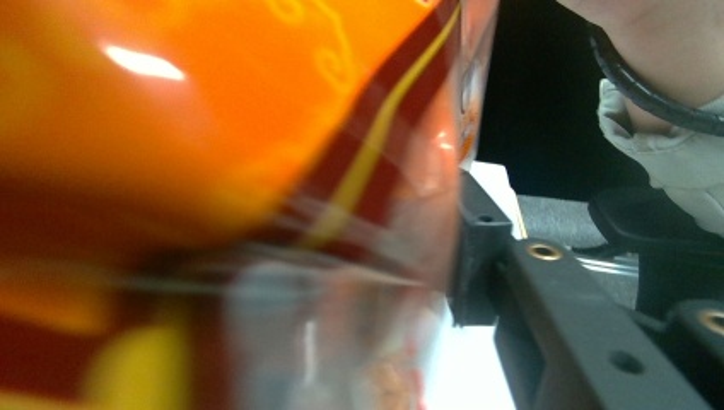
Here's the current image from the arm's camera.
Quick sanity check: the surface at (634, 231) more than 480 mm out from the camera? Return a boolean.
False

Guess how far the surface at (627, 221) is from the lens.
35.3 cm

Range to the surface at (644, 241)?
33.6 cm

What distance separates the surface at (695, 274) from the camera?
36.2 cm

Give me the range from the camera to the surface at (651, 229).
34.2 cm

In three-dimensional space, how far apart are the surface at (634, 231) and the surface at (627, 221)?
1.5 cm

